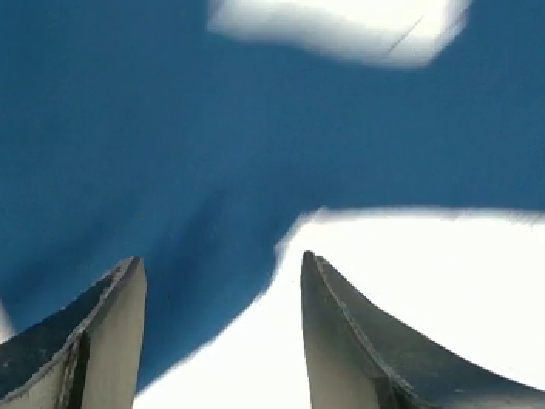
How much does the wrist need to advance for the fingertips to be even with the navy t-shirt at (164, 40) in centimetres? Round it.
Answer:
19 centimeters.
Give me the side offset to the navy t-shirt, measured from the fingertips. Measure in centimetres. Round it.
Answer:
3 centimeters to the left.
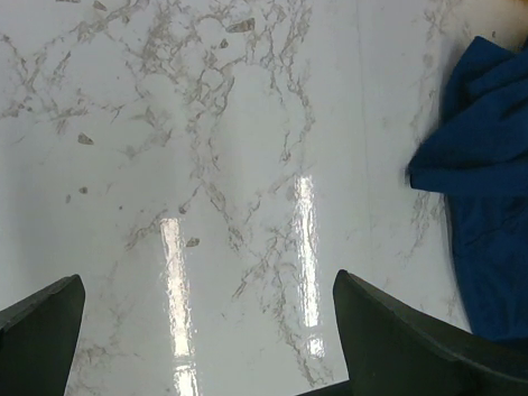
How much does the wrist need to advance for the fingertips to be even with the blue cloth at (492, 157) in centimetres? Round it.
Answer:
22 centimeters.
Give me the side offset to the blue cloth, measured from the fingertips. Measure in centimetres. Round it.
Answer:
26 centimeters to the right.
